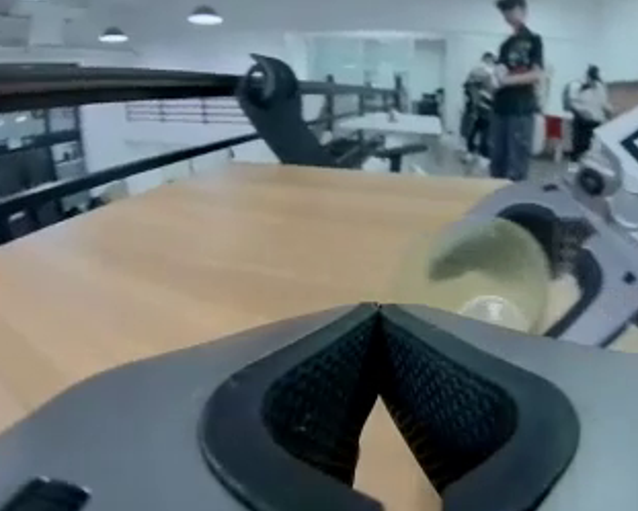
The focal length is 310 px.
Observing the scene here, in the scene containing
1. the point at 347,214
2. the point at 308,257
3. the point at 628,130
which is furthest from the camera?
the point at 347,214

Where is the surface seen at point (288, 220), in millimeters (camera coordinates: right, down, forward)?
(-52, -56, 521)

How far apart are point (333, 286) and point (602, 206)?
0.890ft

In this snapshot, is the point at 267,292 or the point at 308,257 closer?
the point at 267,292

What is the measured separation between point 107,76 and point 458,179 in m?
0.869

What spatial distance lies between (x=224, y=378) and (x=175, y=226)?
1.540 feet

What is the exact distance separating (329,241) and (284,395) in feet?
1.241

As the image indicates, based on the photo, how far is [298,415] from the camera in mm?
86

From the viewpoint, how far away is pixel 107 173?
0.659 meters

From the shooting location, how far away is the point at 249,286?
14.11 inches

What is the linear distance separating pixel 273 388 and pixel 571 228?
189 millimetres

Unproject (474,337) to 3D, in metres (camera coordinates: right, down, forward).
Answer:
(0.042, 0.025, 0.083)

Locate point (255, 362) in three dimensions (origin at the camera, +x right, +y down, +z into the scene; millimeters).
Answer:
(-16, 27, 82)

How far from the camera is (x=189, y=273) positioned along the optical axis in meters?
0.376

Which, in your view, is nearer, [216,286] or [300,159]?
[216,286]

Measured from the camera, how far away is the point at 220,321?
30.8cm

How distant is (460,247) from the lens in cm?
19.7

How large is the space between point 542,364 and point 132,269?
1.383 ft

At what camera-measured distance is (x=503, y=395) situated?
0.066 m

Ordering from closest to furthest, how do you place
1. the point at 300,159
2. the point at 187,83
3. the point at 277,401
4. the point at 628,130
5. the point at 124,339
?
the point at 277,401 < the point at 628,130 < the point at 124,339 < the point at 187,83 < the point at 300,159

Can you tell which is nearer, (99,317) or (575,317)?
(575,317)

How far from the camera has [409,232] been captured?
0.465 metres

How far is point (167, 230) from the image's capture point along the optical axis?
0.475 meters
